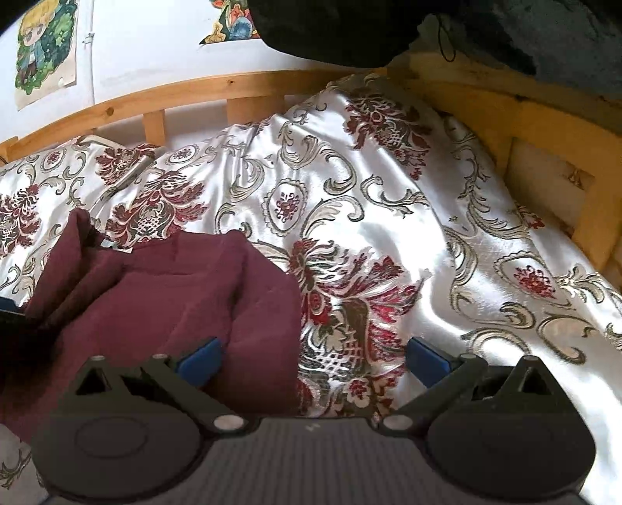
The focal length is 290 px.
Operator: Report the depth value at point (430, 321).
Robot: 0.150 metres
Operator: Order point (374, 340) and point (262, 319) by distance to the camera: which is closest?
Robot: point (374, 340)
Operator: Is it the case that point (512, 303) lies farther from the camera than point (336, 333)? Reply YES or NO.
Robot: NO
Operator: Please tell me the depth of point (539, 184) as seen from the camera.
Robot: 0.249 metres
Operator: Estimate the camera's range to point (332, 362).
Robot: 0.188 metres
